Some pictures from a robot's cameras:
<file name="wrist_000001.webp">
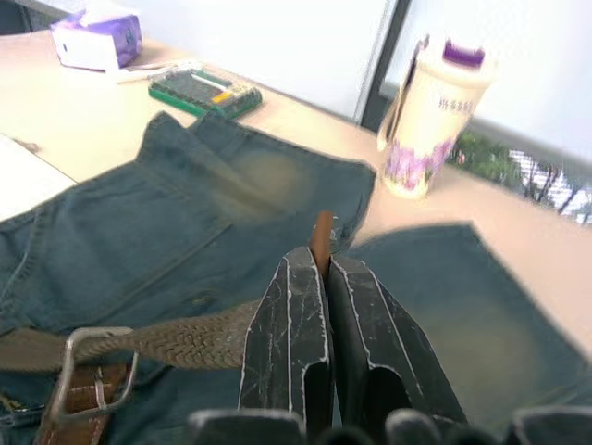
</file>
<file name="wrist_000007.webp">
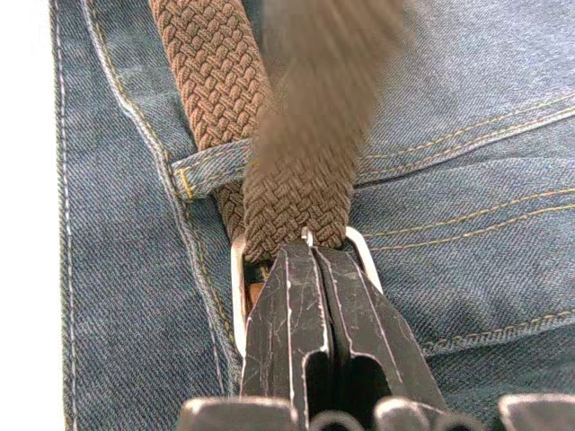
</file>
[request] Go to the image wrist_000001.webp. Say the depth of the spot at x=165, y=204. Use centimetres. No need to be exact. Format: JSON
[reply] {"result_cm": 37}
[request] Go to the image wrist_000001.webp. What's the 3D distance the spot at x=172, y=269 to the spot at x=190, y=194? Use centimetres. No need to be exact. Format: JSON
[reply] {"result_cm": 10}
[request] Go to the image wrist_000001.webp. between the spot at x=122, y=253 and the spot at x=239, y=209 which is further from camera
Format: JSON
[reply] {"result": "spot at x=239, y=209"}
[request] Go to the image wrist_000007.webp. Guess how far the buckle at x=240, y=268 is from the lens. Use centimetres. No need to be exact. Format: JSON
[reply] {"result_cm": 10}
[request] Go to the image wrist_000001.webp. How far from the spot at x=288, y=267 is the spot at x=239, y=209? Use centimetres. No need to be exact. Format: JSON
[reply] {"result_cm": 31}
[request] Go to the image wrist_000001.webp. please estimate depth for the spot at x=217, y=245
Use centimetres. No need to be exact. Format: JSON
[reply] {"result_cm": 34}
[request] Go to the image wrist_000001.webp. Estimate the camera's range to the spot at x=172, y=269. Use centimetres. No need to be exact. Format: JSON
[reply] {"result_cm": 31}
